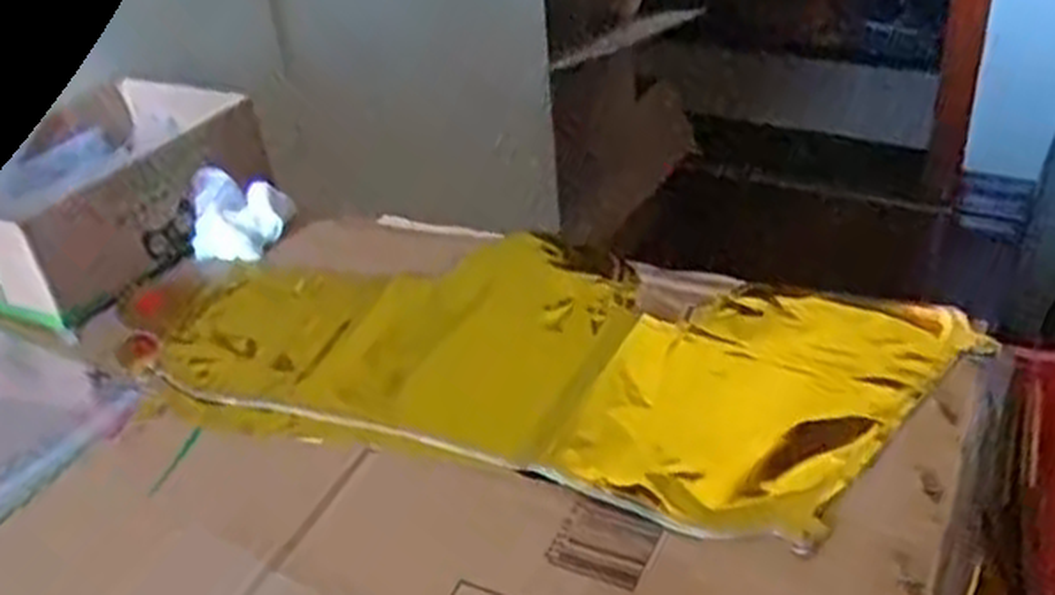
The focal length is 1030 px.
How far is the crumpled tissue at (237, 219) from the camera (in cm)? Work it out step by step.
Edges: (194, 210), (296, 210)
Real span ≈ 6.3 cm
Span in the image = 296 - 194 = 102 px
Depth = focal length * real span / span in the image = 1030 * 6.3 / 102 = 63.6 cm
